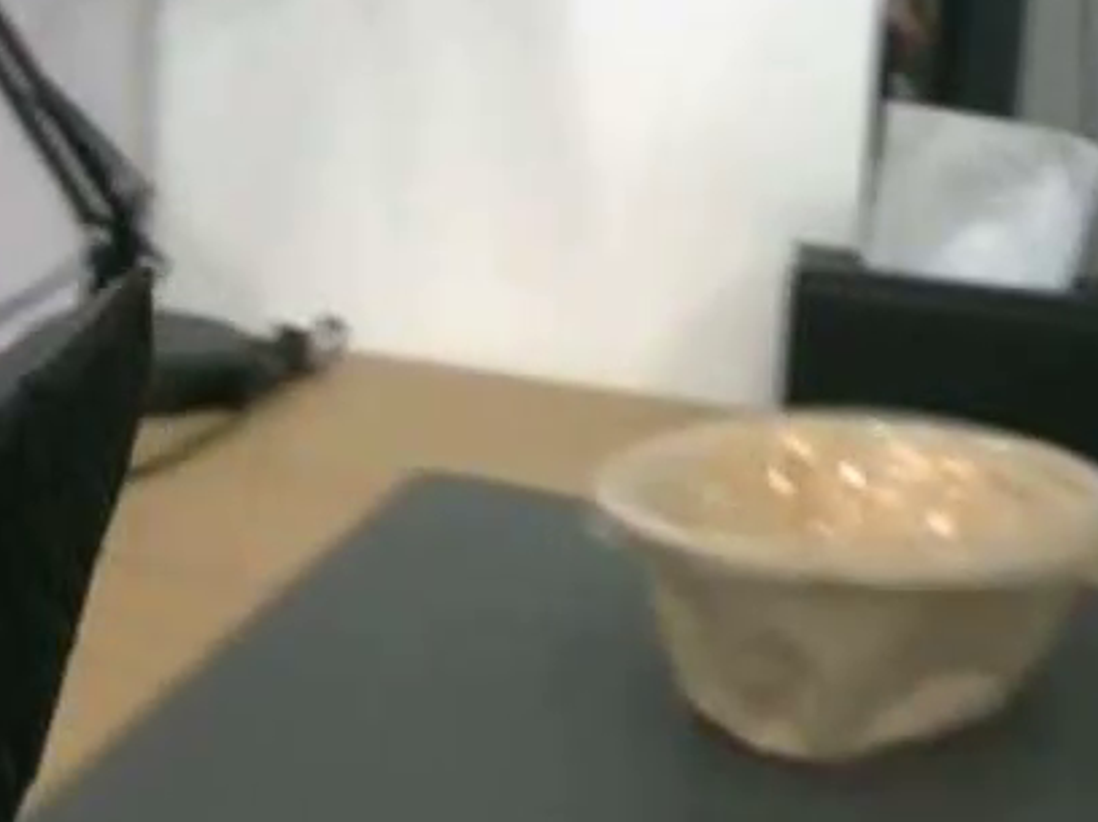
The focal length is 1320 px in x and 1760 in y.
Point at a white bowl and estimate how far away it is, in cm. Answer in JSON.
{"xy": [864, 572], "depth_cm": 40.7}
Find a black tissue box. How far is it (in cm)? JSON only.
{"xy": [1034, 362], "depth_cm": 71.3}
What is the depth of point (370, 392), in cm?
86.3
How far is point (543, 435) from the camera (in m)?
0.805
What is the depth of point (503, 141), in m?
0.930
